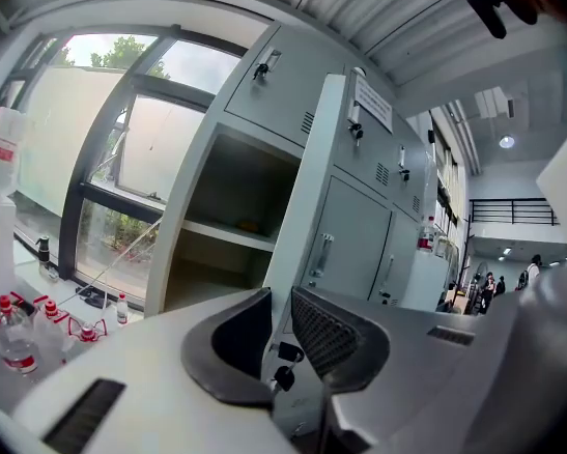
Which has more distance from the camera: the shelf near (227, 233) or point (397, 287)? Point (397, 287) is farther.
Tell me the distance from the viewpoint to point (397, 116). Round it. Roughly 50 centimetres.
Which of point (198, 92) and point (173, 190) is at the greater distance from the camera? My answer is point (198, 92).
